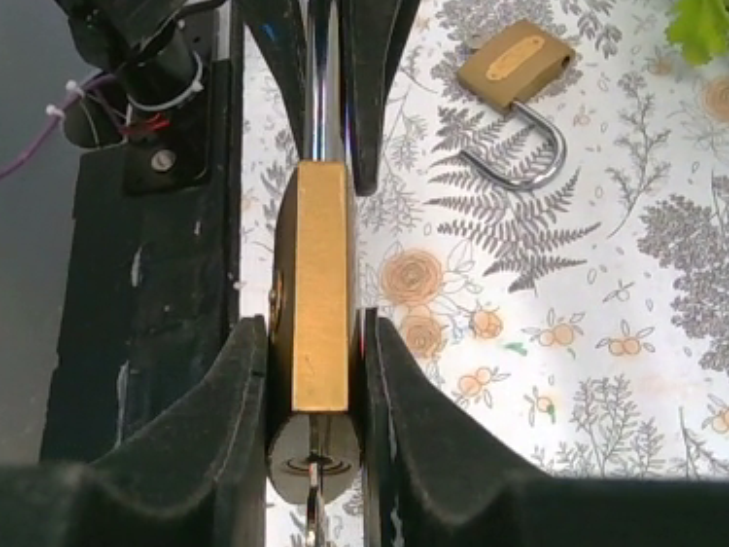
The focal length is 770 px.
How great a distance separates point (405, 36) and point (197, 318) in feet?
1.064

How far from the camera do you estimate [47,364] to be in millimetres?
510

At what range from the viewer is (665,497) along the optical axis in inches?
1.38

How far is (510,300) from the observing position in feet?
1.504

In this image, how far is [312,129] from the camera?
17.5 cm

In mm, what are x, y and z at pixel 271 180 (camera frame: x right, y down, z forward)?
(-67, -67, 543)

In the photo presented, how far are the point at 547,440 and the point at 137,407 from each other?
24.8 cm

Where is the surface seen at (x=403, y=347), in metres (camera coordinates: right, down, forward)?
(0.006, 0.012, 0.126)

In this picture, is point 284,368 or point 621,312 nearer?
point 284,368

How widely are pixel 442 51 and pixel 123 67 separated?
236 millimetres

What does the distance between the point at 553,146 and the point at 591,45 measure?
9.3cm

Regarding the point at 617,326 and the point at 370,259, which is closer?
the point at 617,326

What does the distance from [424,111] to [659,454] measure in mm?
275

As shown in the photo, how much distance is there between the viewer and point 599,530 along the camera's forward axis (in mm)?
34

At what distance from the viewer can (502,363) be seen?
0.441m

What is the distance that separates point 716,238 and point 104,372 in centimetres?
38.7

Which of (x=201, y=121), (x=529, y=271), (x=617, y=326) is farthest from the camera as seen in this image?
(x=201, y=121)

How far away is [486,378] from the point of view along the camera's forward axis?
1.437 ft

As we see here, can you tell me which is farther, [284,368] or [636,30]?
[636,30]

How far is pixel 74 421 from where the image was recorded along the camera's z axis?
48.3 cm

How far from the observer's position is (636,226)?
0.464 m

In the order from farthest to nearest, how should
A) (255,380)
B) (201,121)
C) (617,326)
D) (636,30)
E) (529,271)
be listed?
1. (201,121)
2. (636,30)
3. (529,271)
4. (617,326)
5. (255,380)

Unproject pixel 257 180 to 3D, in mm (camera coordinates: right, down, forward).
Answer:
(-77, -67, 546)
